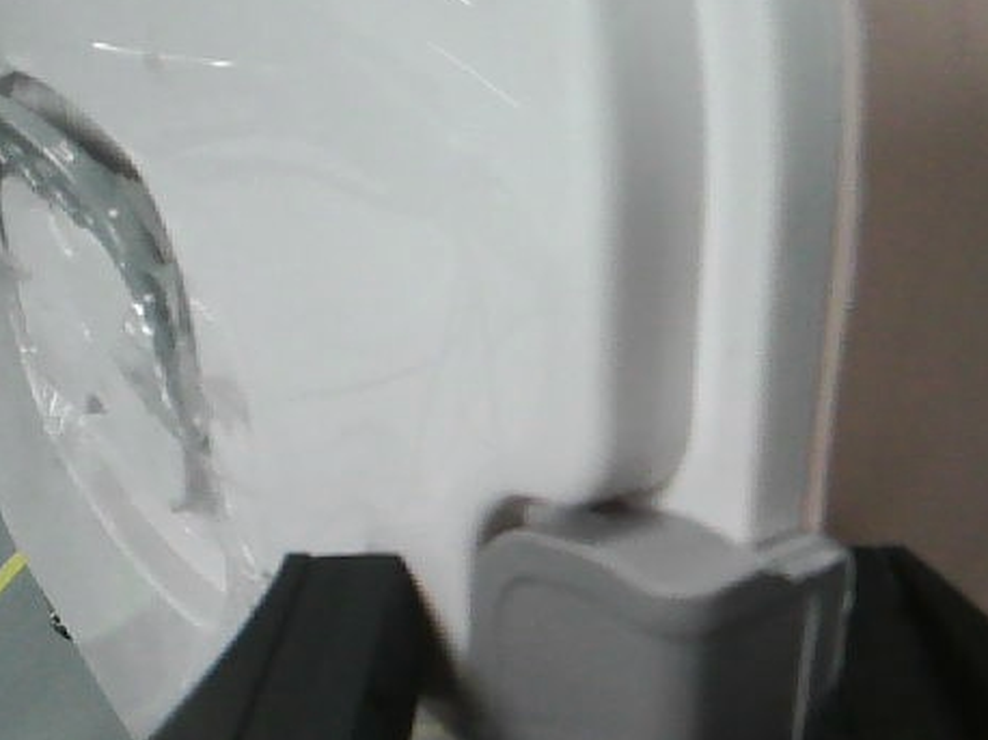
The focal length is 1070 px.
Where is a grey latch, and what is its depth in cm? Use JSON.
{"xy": [652, 663], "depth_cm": 8.3}
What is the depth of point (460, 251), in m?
0.10
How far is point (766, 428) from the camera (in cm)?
8.8
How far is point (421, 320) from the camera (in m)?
0.11
